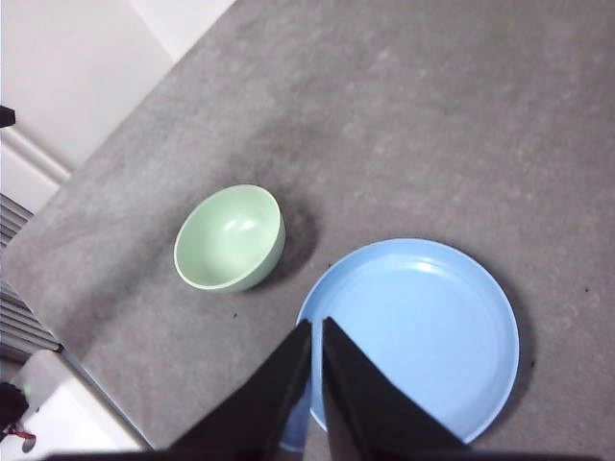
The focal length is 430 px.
(1) From the tips of the fingers, how far is it to the green bowl seen at (229, 244) in centimetres? Roughly is fine. Answer in JSON.
Solution: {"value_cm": 44}
(2) Along the approach direction, how far is the blue plate seen at (426, 312) past the fingertips in centimetres? Roughly is fine. Answer in JSON.
Solution: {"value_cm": 25}
(3) In this picture, the blue plate seen at (426, 312) is left of the gripper or right? Answer in JSON.
Solution: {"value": "right"}
